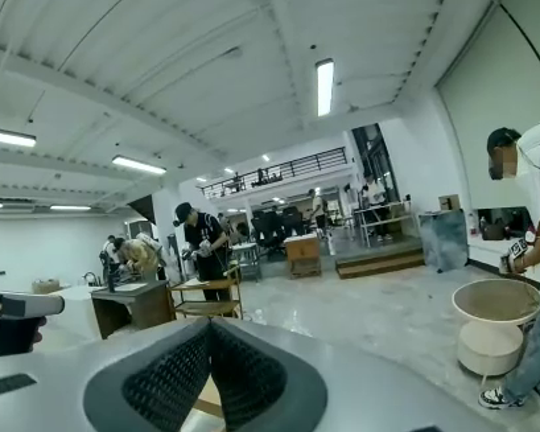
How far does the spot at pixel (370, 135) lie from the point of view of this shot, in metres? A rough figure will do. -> 5.34 m
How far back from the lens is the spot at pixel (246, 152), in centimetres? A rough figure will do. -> 407 cm
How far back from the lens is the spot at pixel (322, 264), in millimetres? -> 3916 mm
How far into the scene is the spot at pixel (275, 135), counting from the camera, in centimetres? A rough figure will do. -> 392 cm
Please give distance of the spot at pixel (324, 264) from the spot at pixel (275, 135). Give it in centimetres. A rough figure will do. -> 269 cm
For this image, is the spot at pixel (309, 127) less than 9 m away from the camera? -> Yes
